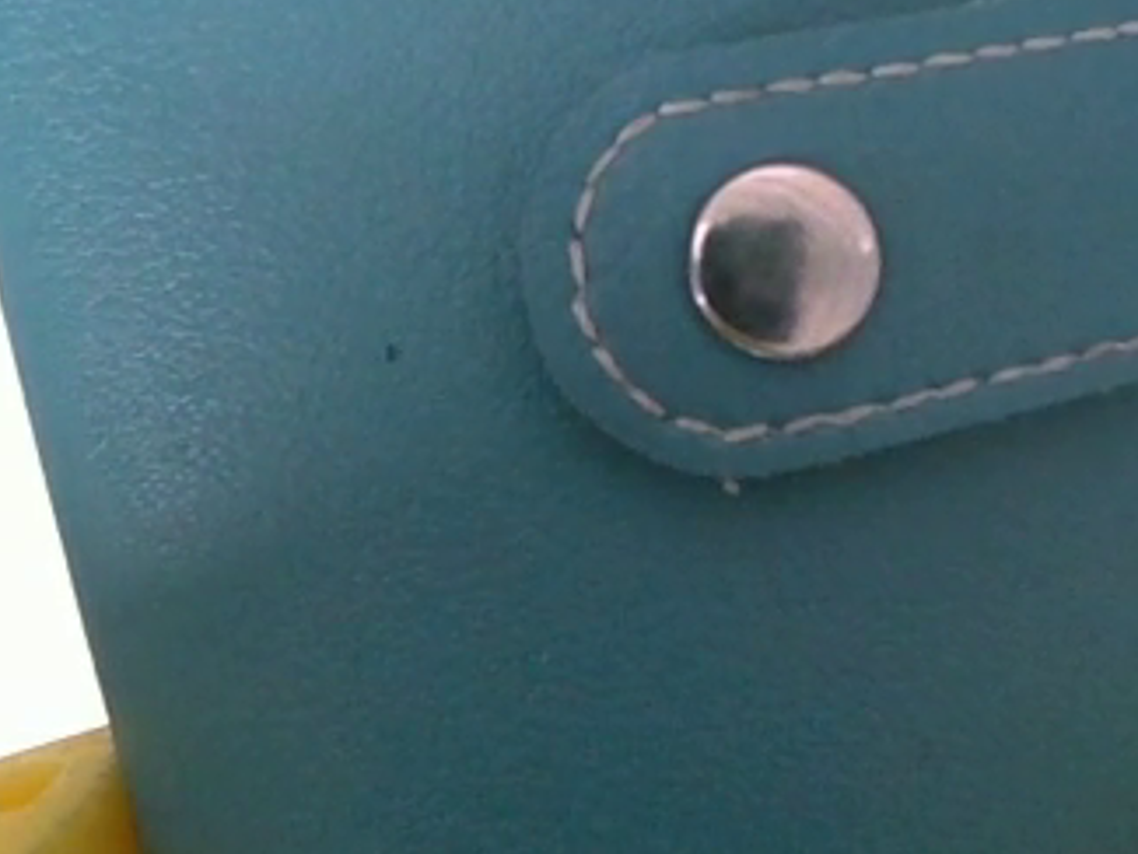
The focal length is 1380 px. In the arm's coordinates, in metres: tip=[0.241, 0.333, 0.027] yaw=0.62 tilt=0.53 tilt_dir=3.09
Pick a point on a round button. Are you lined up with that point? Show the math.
Round button: at (786, 257)
Going straight down, the gripper lands at: (706, 794)
Error right in the picture ~ 0.012 m
Error up in the picture ~ 0.039 m
Picture right, in the arm's axes = (cos(yaw), sin(yaw)) = (cos(0.62), sin(0.62)) = (0.814, 0.581)
Picture up, in the arm's axes = (-sin(yaw), cos(yaw)) = (-0.581, 0.814)
Move = error right * picture right + error up * picture up = 0.012 * (0.814, 0.581) + 0.039 * (-0.581, 0.814) = (-0.013, 0.039) m
Goal = tip + move = (0.241, 0.333) + (-0.013, 0.039) = (0.228, 0.372) m
Distance to move = sqrt((-0.013)**2 + 0.039**2) = 0.041 m
Lined up (within 0.02 m)? 0.041 >= 0.02, so no
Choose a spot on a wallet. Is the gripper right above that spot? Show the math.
Wallet: at (653, 134)
Going straight down, the gripper lands at: (706, 794)
Error right in the picture ~ 0.006 m (measured parallel to the ground, though from here the point appears left of the landing spot)
Error up in the picture ~ 0.045 m
Picture right, in the arm's axes = (cos(yaw), sin(yaw)) = (cos(0.62), sin(0.62)) = (0.814, 0.581)
Picture up, in the arm's axes = (-sin(yaw), cos(yaw)) = (-0.581, 0.814)
Move = error right * picture right + error up * picture up = 0.006 * (0.814, 0.581) + 0.045 * (-0.581, 0.814) = (-0.021, 0.040) m
Goal = tip + move = (0.241, 0.333) + (-0.021, 0.040) = (0.220, 0.373) m
Distance to move = sqrt((-0.021)**2 + 0.040**2) = 0.045 m
Lined up (within 0.02 m)? 0.045 >= 0.02, so no
